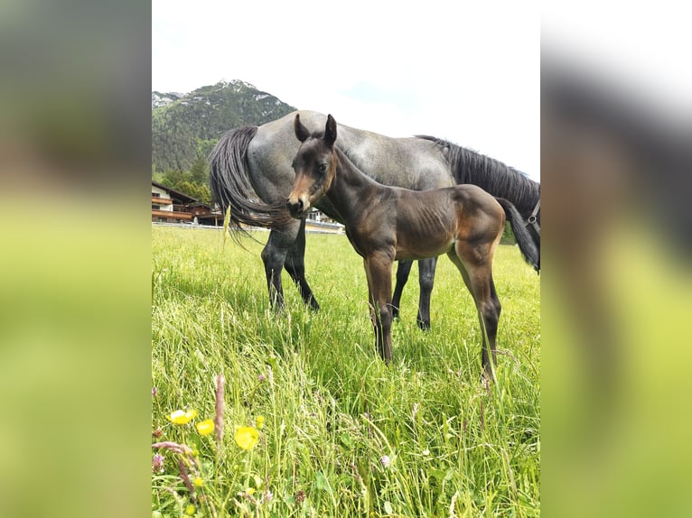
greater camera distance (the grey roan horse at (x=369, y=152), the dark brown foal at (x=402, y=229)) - the grey roan horse
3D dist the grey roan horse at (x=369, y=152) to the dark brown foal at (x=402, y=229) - 34 in
